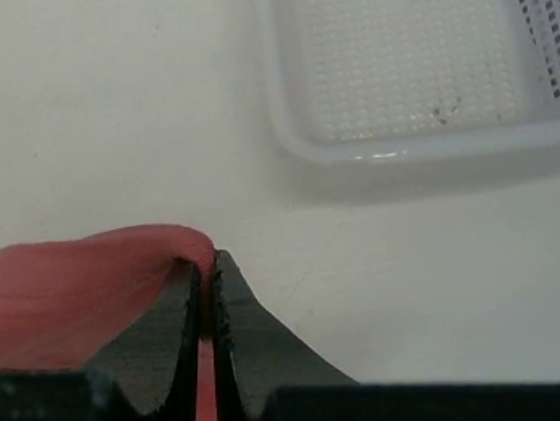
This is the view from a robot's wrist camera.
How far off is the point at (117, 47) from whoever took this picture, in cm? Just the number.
58
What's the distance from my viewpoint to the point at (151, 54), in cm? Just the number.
58
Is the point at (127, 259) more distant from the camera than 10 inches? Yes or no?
no
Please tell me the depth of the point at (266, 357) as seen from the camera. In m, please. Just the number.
0.09
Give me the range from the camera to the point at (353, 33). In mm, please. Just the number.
580
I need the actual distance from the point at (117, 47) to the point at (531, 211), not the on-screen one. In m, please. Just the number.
0.39
